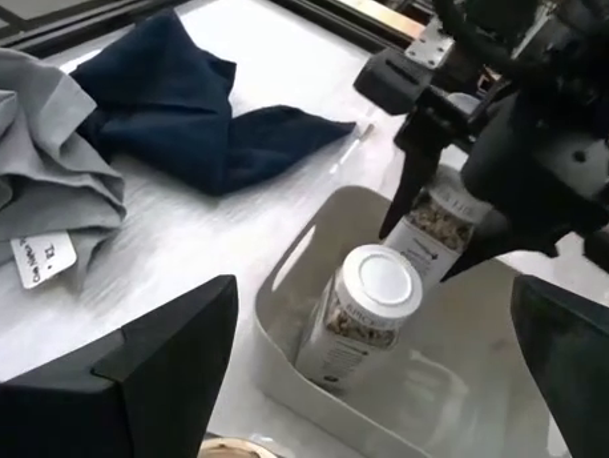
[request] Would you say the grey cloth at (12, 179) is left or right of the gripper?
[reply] Left for the grey cloth.
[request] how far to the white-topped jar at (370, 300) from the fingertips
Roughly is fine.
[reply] About 10 centimeters from the white-topped jar at (370, 300).
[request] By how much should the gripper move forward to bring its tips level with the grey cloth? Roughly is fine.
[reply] About 19 centimeters, forward only.
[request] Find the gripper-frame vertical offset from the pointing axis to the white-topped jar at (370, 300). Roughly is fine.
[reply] It's 5 centimeters down.
